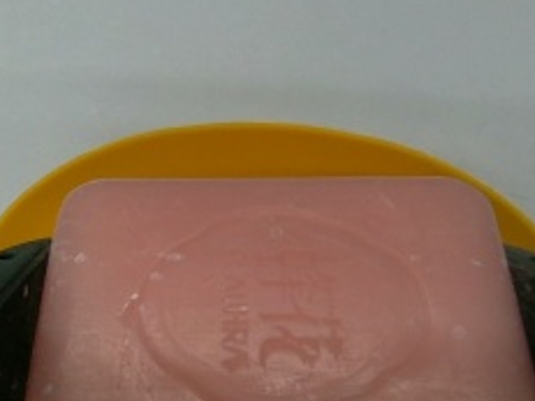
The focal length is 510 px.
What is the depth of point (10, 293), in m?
0.075
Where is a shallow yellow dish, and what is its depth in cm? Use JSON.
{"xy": [237, 149], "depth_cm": 12.0}
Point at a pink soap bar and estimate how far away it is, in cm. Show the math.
Location: (281, 358)
Opposite edges: (38, 339), (524, 339)
Span in the image = 524 - 38 = 486 px
True span ≈ 7.3 cm
Depth = focal length × true span / span in the image = 510 × 7.3 / 486 = 7.7 cm
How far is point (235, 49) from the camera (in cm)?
18.9
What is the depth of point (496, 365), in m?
0.072
